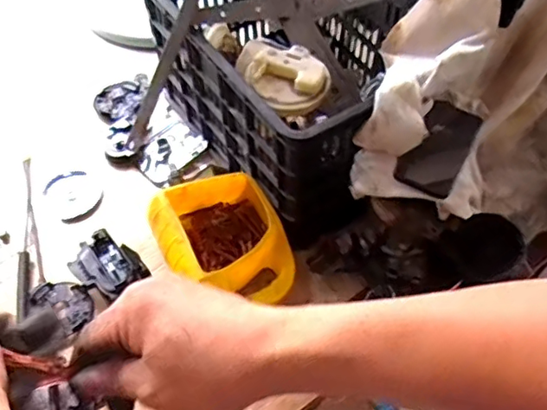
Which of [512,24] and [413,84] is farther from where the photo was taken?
[512,24]

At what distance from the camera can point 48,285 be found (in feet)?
2.905

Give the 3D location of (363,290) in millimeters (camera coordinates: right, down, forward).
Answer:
(142, 134, 893)

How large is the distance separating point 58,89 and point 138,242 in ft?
1.497

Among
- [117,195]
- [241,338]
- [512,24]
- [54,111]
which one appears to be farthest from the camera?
[54,111]

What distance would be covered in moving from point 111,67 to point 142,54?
7.2cm

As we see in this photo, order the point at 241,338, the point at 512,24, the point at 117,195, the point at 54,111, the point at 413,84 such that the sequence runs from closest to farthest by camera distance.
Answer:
the point at 241,338, the point at 413,84, the point at 512,24, the point at 117,195, the point at 54,111

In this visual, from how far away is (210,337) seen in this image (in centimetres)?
27.5

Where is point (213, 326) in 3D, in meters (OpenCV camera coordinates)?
(-0.030, 0.060, 0.280)

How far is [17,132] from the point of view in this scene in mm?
1116

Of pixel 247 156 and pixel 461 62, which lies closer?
pixel 461 62

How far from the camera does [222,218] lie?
935 mm

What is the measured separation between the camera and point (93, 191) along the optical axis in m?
1.011

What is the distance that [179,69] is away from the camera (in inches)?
38.57

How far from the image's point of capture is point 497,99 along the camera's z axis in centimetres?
87.9

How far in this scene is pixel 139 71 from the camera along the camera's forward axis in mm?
1193

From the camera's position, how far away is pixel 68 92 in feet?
3.875

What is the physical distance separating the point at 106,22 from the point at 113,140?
0.406 meters

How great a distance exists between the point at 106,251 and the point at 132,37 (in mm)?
612

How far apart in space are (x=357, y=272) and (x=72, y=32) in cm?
87.8

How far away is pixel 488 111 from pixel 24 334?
0.764 meters

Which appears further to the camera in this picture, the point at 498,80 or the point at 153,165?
the point at 153,165

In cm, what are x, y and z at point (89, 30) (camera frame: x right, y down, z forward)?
(-42.1, -40.0, 130.6)
